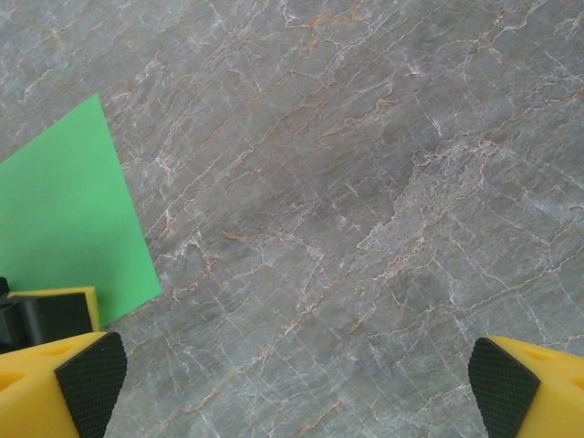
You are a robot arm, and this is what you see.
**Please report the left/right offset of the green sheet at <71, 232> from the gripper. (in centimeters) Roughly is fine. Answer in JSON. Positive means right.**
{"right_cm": -18}

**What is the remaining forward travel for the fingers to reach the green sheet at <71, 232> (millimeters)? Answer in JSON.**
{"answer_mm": 181}

